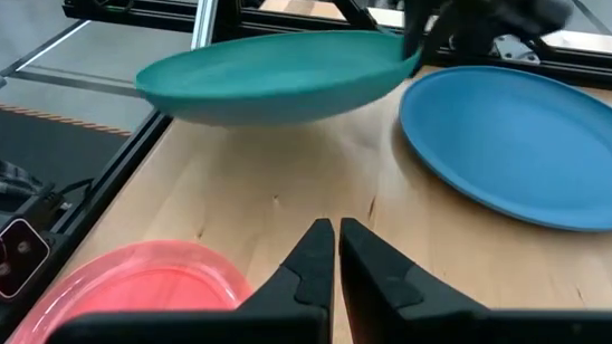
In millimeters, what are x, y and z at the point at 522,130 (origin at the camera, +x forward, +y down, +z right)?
(412, -47, 242)

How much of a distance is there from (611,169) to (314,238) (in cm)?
41.7

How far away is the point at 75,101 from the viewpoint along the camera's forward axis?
1.81 meters

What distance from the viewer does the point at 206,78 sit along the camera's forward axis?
1.313 feet

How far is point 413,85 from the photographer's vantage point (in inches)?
17.46

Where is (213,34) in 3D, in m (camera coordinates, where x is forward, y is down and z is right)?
(0.507, -0.192, -0.129)

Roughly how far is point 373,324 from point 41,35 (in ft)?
10.27

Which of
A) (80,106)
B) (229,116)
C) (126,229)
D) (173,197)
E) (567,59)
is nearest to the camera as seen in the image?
(229,116)

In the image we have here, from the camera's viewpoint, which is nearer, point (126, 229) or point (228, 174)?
point (126, 229)

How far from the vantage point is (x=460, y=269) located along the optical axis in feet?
0.93

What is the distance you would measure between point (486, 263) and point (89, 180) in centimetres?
34.6

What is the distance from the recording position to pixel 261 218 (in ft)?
1.02

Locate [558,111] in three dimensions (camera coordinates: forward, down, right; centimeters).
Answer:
(44.0, -7.2, 30.2)

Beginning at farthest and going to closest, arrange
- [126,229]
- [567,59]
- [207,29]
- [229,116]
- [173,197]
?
1. [567,59]
2. [207,29]
3. [173,197]
4. [126,229]
5. [229,116]

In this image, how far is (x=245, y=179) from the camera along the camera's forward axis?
0.34 m

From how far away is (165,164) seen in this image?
0.35 metres

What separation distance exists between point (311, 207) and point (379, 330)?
256mm

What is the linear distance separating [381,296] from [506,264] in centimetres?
27.4

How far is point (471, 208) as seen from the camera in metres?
0.33

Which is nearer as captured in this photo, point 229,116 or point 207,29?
point 229,116

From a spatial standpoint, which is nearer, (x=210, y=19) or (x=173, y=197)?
(x=173, y=197)

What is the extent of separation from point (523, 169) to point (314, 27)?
36.1 centimetres

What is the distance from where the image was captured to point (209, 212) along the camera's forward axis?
312mm
